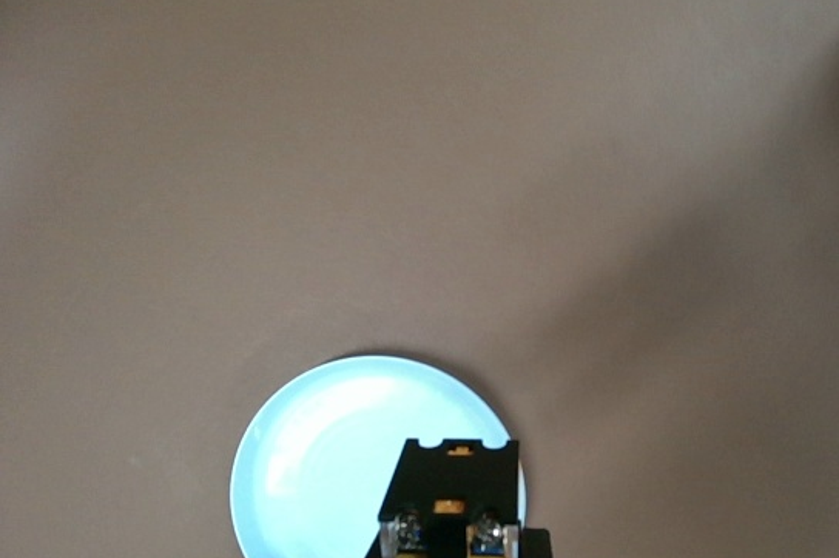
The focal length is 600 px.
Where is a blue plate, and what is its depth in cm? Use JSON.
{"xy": [316, 455], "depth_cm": 37.9}
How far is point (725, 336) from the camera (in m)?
0.381
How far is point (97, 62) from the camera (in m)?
0.359
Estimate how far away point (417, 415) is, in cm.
37.7
